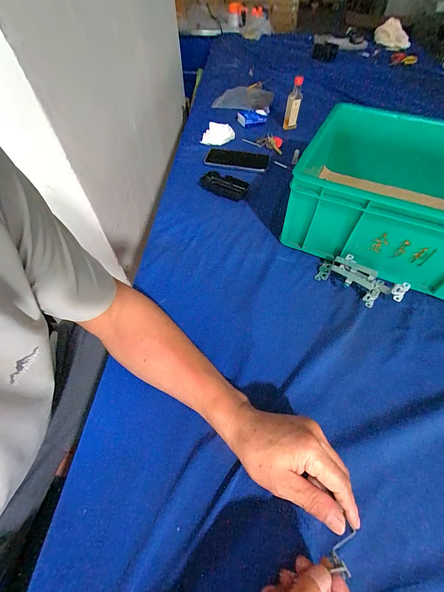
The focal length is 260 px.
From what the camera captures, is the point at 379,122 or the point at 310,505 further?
the point at 379,122

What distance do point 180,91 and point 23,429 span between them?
153.6 centimetres

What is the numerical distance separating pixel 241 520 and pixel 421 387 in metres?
0.284

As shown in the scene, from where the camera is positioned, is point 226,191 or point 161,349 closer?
point 161,349

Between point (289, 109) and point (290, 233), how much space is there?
0.480m

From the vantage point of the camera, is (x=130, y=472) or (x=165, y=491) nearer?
(x=165, y=491)

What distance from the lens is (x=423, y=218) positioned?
0.346 m

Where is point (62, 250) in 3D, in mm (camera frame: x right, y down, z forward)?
(-155, -44, 248)

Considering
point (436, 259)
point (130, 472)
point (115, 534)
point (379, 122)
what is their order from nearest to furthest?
1. point (115, 534)
2. point (130, 472)
3. point (436, 259)
4. point (379, 122)

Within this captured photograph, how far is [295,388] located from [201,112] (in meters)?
1.210

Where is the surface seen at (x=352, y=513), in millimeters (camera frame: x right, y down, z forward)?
(121, 202, 237)

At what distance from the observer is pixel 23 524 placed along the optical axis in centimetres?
35.6

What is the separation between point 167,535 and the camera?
279mm

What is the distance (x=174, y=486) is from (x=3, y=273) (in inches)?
11.63

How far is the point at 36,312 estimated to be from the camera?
26.0 centimetres

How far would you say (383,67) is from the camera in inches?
42.89

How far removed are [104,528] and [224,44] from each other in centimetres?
158.5

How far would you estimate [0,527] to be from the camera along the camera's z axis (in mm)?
346

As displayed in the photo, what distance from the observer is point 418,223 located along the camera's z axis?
354 mm

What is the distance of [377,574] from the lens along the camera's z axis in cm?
24.9

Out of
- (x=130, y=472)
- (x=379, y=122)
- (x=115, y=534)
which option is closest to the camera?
(x=115, y=534)

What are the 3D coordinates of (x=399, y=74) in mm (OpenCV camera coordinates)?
(769, -959, 1109)

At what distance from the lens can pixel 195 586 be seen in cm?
24.7
